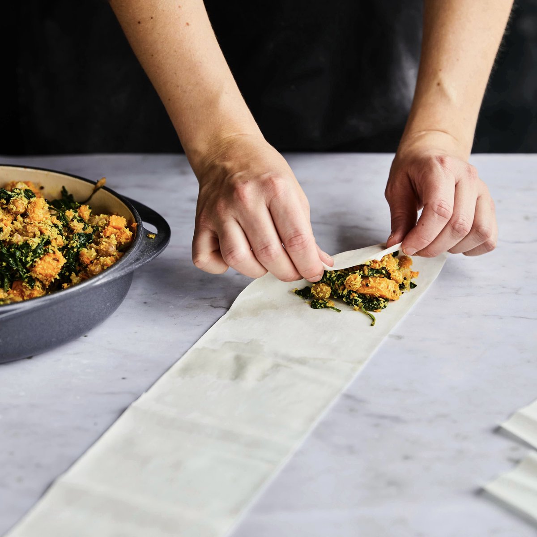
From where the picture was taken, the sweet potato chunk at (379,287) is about 71 centimetres away.
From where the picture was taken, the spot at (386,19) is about 91 centimetres away.
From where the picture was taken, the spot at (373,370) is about 65 centimetres away.
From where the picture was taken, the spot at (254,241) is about 67 centimetres away.
